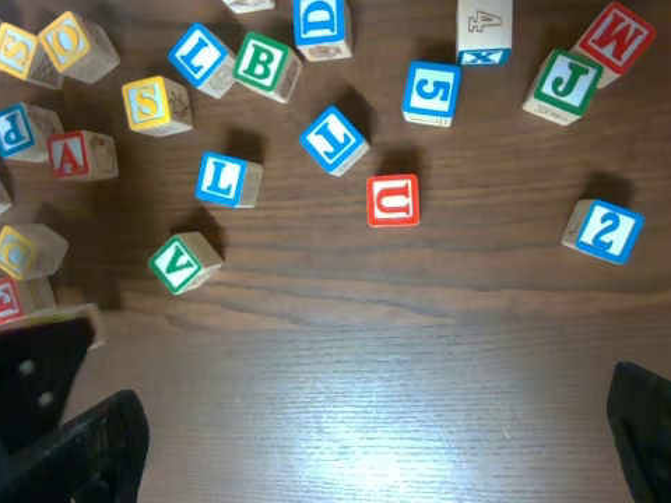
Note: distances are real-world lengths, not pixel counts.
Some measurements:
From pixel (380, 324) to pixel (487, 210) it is ten centimetres.
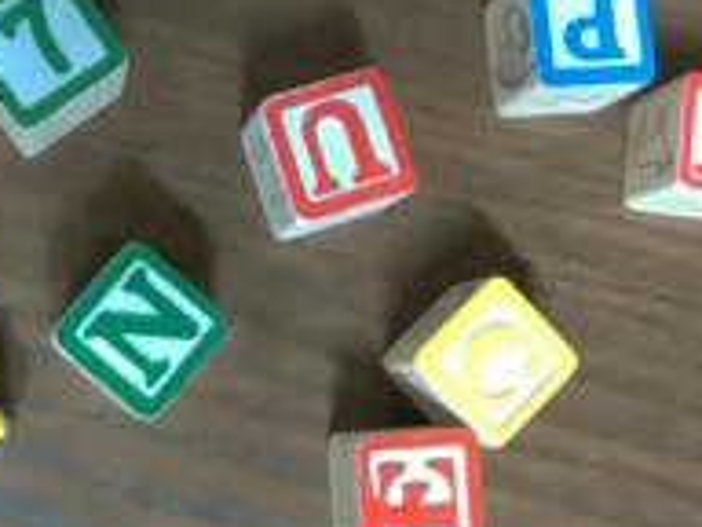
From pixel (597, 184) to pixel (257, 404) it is eleven centimetres.
